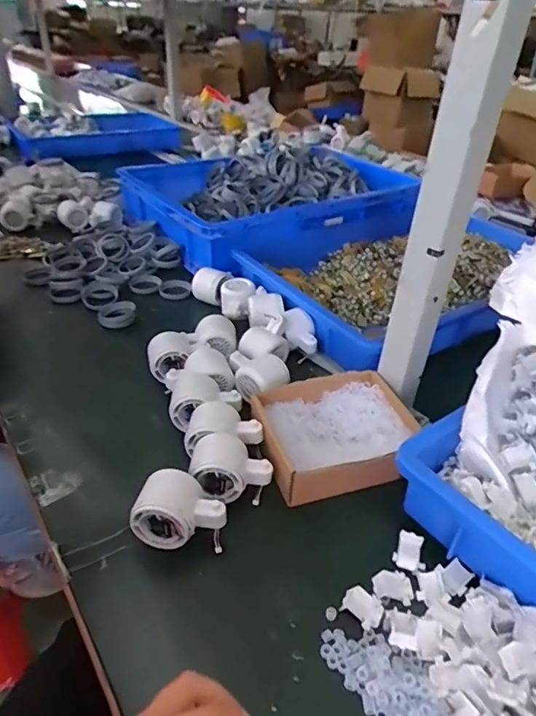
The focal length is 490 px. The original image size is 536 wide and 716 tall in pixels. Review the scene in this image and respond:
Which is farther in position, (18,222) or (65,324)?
(18,222)

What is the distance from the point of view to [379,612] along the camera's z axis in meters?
0.417

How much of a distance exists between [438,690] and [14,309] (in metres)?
0.768

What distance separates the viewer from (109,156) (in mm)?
1526

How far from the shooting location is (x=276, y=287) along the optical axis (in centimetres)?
80.0

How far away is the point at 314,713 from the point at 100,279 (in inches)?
28.84

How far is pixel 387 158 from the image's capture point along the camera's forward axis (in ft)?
5.394

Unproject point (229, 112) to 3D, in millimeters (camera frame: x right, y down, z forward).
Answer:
(-172, -1103, 2190)

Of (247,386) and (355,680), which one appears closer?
(355,680)

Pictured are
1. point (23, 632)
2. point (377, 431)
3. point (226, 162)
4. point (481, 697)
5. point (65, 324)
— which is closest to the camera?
point (481, 697)

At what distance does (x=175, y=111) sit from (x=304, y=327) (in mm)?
1761

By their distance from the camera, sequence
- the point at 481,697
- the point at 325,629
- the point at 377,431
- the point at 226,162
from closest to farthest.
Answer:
the point at 481,697
the point at 325,629
the point at 377,431
the point at 226,162

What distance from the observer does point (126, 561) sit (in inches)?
17.60

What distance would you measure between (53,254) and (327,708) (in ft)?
2.779

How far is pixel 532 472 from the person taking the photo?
492 millimetres

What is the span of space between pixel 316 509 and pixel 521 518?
193 millimetres

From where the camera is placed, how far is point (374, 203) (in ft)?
3.377

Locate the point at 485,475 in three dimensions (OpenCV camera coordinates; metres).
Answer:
(0.208, 0.112, 0.465)

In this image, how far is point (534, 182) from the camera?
122.8 centimetres

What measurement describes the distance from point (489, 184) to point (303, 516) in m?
1.069

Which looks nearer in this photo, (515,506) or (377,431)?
(515,506)

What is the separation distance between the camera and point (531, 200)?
48.70 inches

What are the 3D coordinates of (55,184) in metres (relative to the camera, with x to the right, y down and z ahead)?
(-0.488, -0.398, 1.119)
